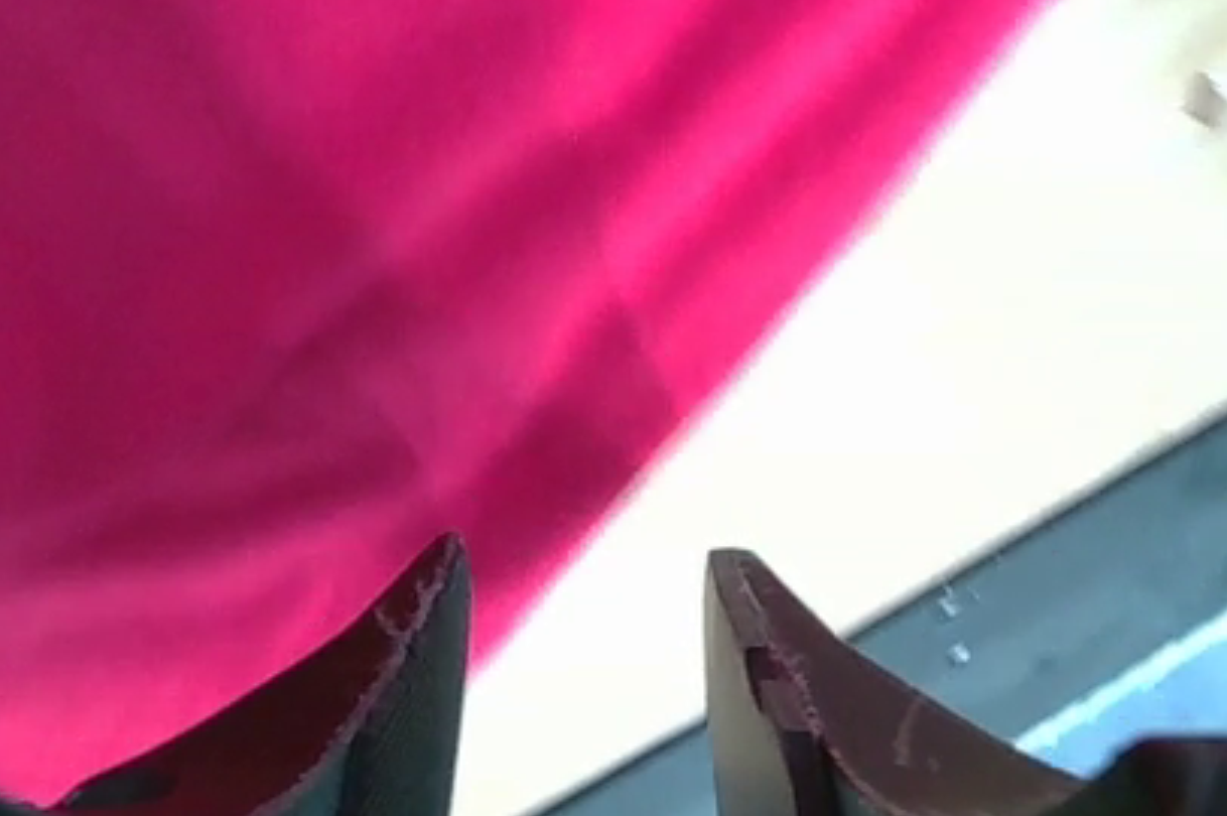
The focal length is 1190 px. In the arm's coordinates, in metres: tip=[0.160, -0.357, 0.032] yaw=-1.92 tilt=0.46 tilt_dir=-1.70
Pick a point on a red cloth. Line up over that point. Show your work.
Red cloth: at (243, 125)
Going straight down, the gripper lands at: (550, 487)
Error right in the image ~ -0.026 m
Error up in the image ~ 0.057 m
Image right, in the arm's axes = (cos(yaw), sin(yaw)) = (cos(-1.92), sin(-1.92)) = (-0.342, -0.940)
Image up, in the arm's axes = (-sin(yaw), cos(yaw)) = (0.940, -0.342)
Move = error right * image right + error up * image up = -0.026 * (-0.342, -0.940) + 0.057 * (0.940, -0.342) = (0.062, 0.005) m
Target = tip + move = (0.160, -0.357) + (0.062, 0.005) = (0.222, -0.352) m
Length of the move = sqrt(0.062**2 + 0.005**2) = 0.062 m
Already lined up (within 0.02 m)? 0.062 >= 0.02, so no
